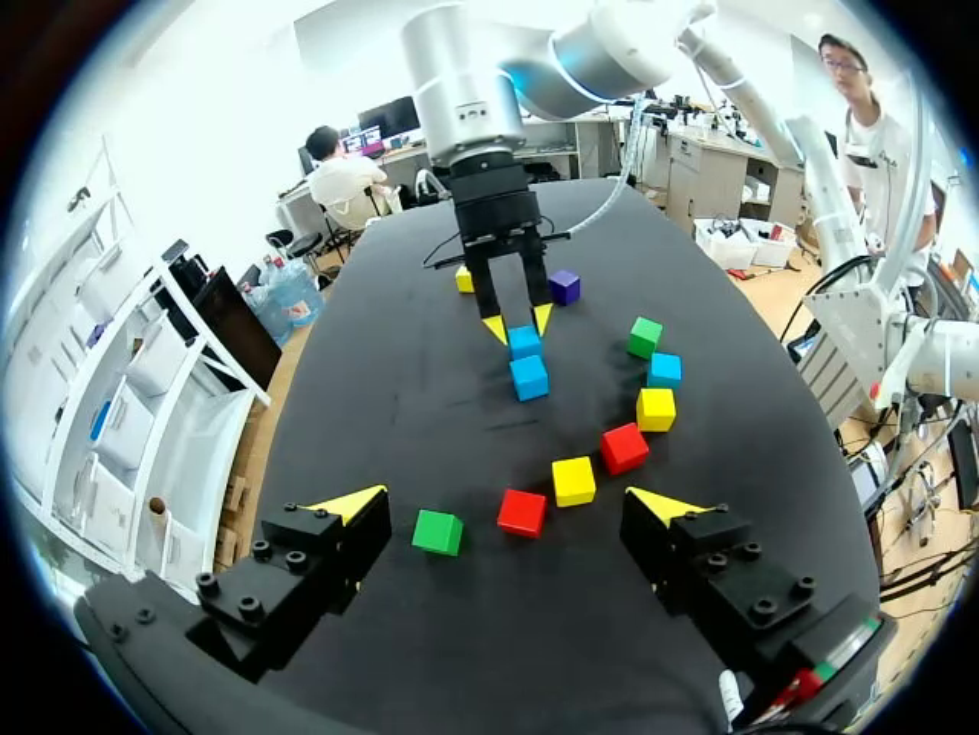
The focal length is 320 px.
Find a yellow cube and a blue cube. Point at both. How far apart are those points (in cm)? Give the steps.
Yellow cube: at (572, 473), depth ≈ 23.9 cm
Blue cube: at (528, 371), depth ≈ 31.0 cm
Offset across the image ≈ 8.6 cm
Depth offset = 31.0 - 23.9 = 7.1 cm
Total distance = sqrt(offset across the image^2 + depth offset^2) = sqrt(8.6^2 + 7.1^2) = 11.2 cm
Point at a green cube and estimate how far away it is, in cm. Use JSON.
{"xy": [436, 529], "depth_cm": 22.4}
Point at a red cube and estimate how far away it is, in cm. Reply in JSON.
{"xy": [623, 444], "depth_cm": 24.7}
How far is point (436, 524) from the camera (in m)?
0.227
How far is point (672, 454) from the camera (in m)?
0.261
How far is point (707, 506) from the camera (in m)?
0.222
